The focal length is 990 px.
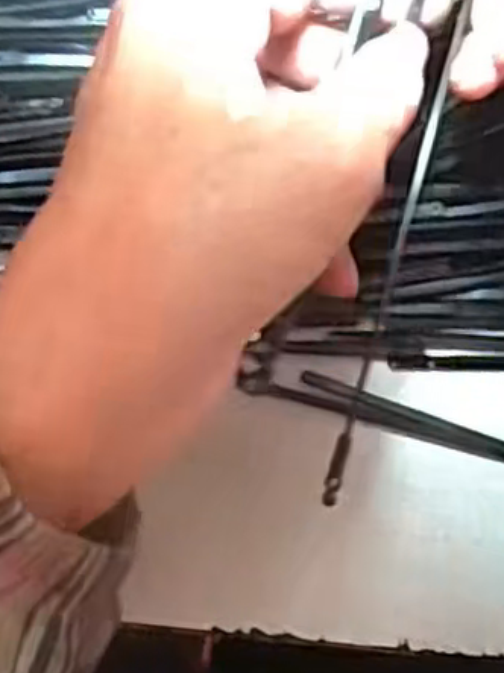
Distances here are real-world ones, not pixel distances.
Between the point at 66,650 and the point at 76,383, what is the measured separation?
6.0cm

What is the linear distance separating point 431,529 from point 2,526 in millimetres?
153

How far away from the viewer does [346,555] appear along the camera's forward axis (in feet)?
0.95

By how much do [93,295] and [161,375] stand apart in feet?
0.07

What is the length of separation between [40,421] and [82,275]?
0.03m

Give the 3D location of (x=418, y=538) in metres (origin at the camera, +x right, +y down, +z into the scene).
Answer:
(0.049, 0.059, 0.291)

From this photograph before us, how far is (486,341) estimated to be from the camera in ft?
0.99

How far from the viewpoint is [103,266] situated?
0.564 feet

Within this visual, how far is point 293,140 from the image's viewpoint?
0.18 metres

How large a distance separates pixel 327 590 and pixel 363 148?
15.0 cm

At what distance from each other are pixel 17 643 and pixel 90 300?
0.227 ft

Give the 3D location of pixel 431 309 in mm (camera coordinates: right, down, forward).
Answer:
(54, -8, 296)

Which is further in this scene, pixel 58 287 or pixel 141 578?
pixel 141 578

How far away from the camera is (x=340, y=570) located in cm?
28.9

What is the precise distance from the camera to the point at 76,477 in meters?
0.18

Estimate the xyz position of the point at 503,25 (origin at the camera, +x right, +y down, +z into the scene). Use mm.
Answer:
(62, -77, 241)

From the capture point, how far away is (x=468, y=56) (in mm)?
240

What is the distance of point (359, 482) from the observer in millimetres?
291

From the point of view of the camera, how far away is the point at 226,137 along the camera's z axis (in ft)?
0.59

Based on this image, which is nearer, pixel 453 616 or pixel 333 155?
pixel 333 155

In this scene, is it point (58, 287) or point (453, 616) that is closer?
point (58, 287)
